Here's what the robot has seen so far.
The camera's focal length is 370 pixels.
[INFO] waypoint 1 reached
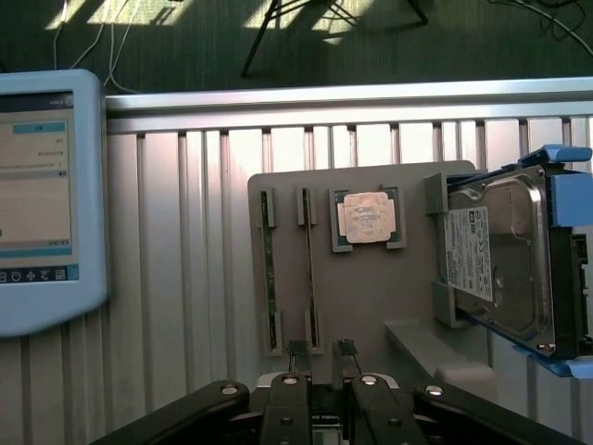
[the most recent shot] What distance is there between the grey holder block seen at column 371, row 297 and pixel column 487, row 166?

6.4 inches

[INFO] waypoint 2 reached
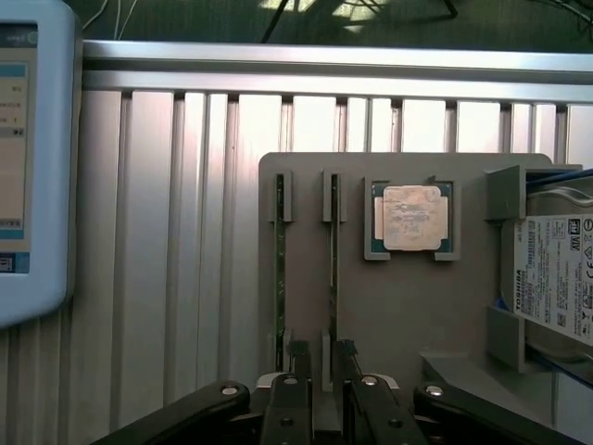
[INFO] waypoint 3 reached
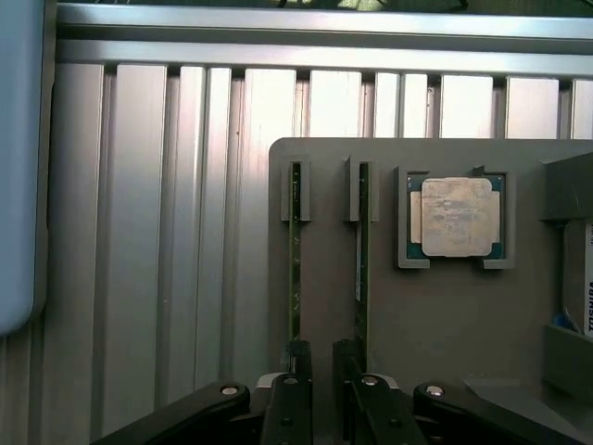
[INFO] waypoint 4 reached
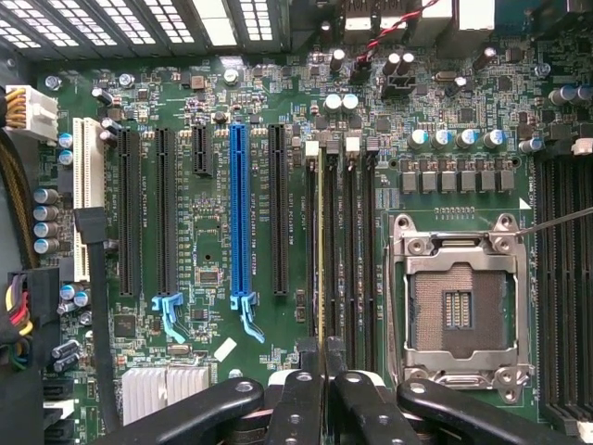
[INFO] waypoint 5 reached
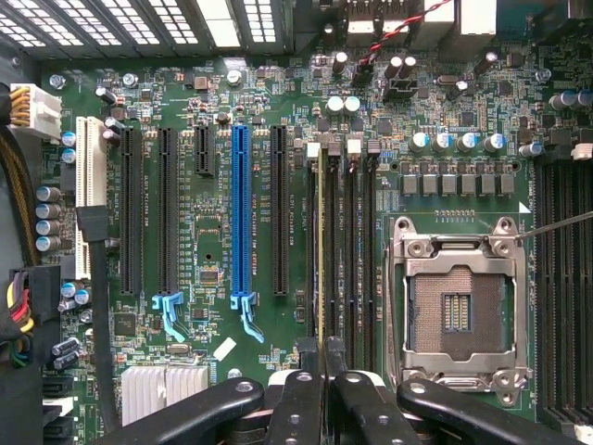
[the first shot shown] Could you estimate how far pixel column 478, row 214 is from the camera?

9.6 inches

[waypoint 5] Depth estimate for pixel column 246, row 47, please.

7.7 inches

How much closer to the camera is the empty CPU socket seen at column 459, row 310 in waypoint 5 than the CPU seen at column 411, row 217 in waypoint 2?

1.8 inches

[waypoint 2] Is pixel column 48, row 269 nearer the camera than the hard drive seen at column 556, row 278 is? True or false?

false

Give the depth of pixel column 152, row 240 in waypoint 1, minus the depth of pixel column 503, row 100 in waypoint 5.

5.6 inches

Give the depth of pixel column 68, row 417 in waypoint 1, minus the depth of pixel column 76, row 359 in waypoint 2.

3.0 inches

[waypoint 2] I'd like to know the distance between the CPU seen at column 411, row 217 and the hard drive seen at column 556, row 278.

3.4 inches

